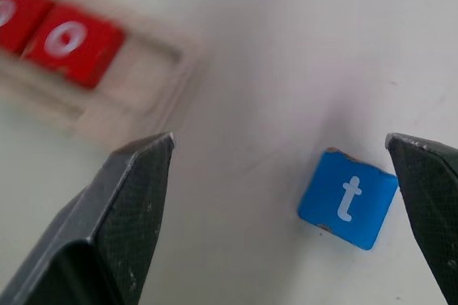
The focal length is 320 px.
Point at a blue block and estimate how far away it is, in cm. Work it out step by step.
Pixel: (348, 197)
Edge pixels: (311, 181), (385, 215)
Size in the image = √((385 - 311)² + (215 - 181)²) = 81 px
True size ≈ 2.9 cm
Distance from the camera = focal length · true size / size in the image = 320 · 2.9 / 81 = 11.5 cm
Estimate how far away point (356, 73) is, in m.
0.13
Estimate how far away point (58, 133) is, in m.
0.13
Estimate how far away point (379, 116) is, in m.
0.13
